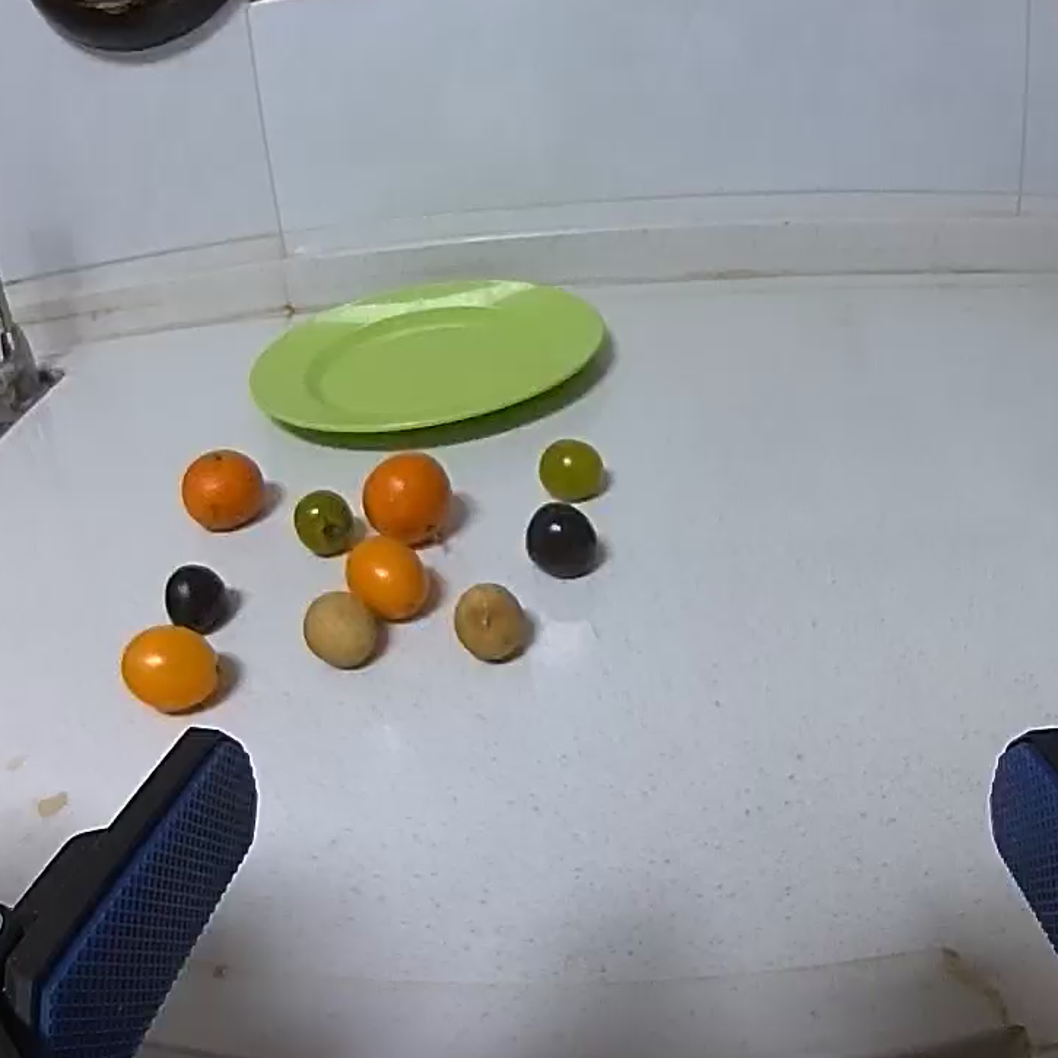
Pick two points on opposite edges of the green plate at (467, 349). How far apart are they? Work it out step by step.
Real size ~ 22.0 cm
Opposite edges: (251, 389), (601, 323)
Size in pixels = sqrt((601 - 251)**2 + (389 - 323)**2) = 356 px
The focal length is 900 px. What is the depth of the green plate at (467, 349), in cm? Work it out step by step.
Distance from the camera = focal length * real size / size in pixels = 900 * 22.0 / 356 = 55.6 cm
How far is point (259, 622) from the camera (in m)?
0.350
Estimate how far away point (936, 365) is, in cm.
52.4
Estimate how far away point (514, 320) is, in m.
0.591
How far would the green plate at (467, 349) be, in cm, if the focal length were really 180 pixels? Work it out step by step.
Distance from the camera = focal length * real size / size in pixels = 180 * 22.0 / 356 = 11.1 cm
